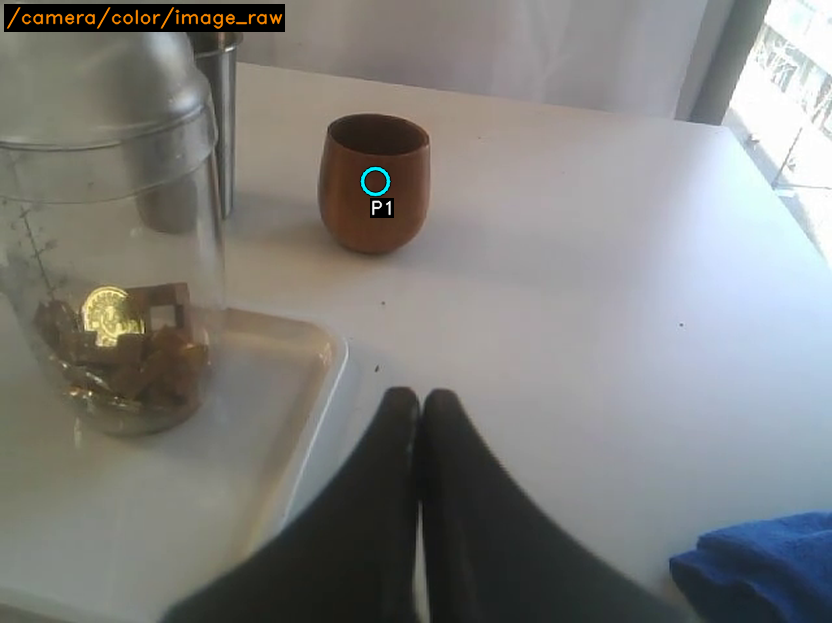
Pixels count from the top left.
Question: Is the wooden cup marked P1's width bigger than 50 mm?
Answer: yep

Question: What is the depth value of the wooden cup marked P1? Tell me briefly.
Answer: Roughly 396 mm from the viewpoint.

